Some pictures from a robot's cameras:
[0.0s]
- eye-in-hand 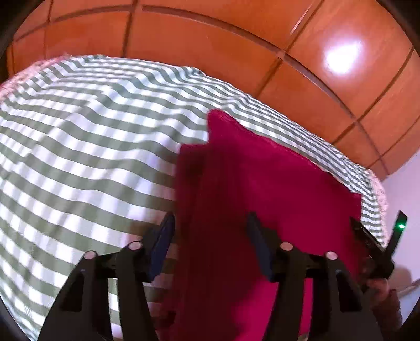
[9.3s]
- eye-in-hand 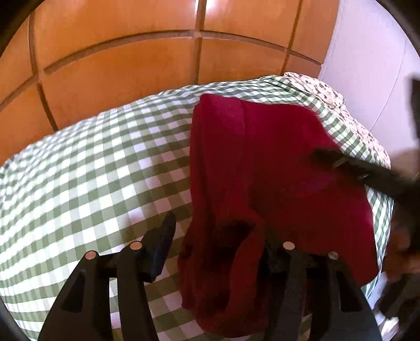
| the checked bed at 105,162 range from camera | 17 cm |
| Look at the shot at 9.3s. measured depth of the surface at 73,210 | 13 cm |
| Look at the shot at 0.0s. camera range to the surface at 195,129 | 20 cm |
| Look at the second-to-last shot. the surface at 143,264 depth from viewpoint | 6 cm |
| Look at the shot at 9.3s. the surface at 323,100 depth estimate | 43 cm |
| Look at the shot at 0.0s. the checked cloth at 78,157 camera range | 13 cm |
